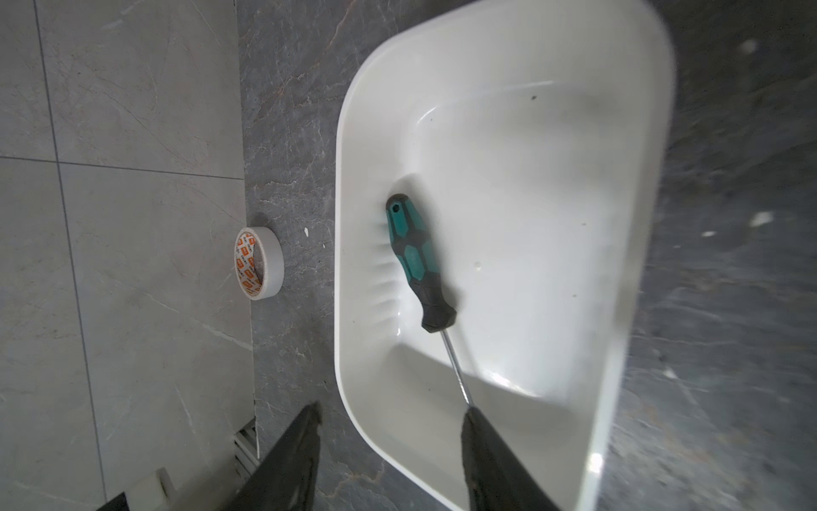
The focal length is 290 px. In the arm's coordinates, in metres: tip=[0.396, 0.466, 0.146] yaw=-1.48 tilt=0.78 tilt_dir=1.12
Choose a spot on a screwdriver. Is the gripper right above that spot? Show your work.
Screwdriver: pixel (409, 236)
Going straight down, the gripper lands at: (514, 317)
Offset right in the picture ≈ -0.066 m
Offset up in the picture ≈ 0.050 m
Picture right, in the arm's axes = (cos(yaw), sin(yaw)) = (cos(-1.48), sin(-1.48)) = (0.091, -0.996)
Picture up, in the arm's axes = (-sin(yaw), cos(yaw)) = (0.996, 0.091)
Move = offset right × picture right + offset up × picture up = -0.066 × (0.091, -0.996) + 0.050 × (0.996, 0.091) = (0.044, 0.070) m
Goal = tip + move = (0.396, 0.466) + (0.044, 0.070) = (0.440, 0.536) m
Length of the move = √(0.044² + 0.070²) = 0.083 m
Lined up (within 0.02 m)? 0.083 ≥ 0.02, so no
